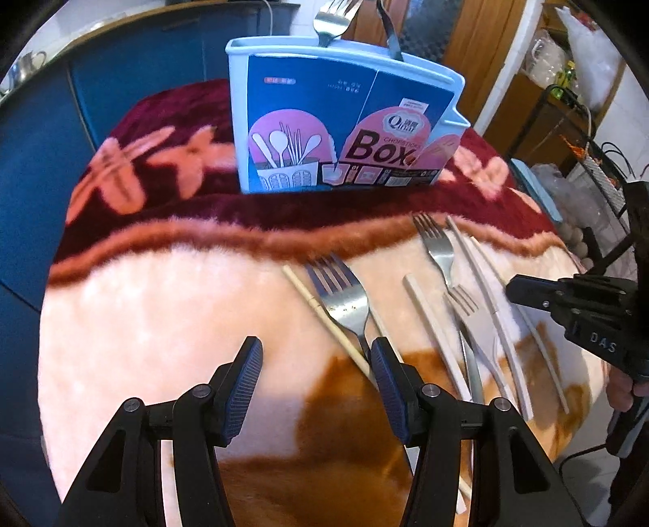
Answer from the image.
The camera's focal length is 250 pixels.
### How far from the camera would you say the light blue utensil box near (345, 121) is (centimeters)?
12.7

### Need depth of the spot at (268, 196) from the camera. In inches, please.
6.9

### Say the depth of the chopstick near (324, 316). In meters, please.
0.136

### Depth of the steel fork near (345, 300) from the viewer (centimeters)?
13.3

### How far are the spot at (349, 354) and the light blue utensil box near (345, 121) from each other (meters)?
0.133

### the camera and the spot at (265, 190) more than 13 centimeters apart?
Yes.

